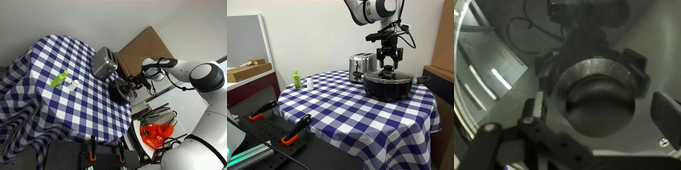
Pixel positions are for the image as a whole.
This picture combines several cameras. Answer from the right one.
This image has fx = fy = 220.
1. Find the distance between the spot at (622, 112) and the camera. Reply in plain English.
The picture puts the spot at (622, 112) at a depth of 5.9 in.
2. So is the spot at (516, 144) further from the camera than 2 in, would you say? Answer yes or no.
Yes.
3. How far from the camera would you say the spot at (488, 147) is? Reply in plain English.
The distance from the camera to the spot at (488, 147) comes out to 3.8 in.
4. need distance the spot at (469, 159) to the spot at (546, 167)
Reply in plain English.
The straight-line distance between the spot at (469, 159) and the spot at (546, 167) is 1.3 in.
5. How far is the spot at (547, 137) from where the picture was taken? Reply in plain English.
From the viewpoint of this photo, the spot at (547, 137) is 4.0 in away.
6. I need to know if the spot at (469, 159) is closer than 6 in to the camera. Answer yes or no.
Yes.
